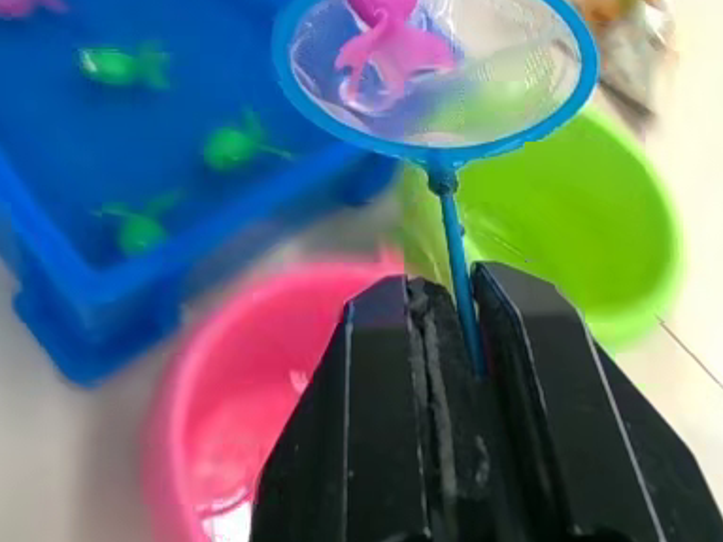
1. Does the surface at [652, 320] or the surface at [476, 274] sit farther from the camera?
The surface at [652, 320].
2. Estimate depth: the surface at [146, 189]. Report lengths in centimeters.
30.3 centimetres.
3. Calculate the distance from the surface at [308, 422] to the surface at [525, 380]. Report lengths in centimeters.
2.0 centimetres.
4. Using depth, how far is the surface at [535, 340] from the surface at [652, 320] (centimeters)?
23.5 centimetres.
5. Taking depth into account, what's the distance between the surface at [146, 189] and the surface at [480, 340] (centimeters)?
24.8 centimetres.
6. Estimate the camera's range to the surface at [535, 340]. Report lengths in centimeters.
7.0 centimetres.
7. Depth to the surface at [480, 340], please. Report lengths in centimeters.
8.0 centimetres.
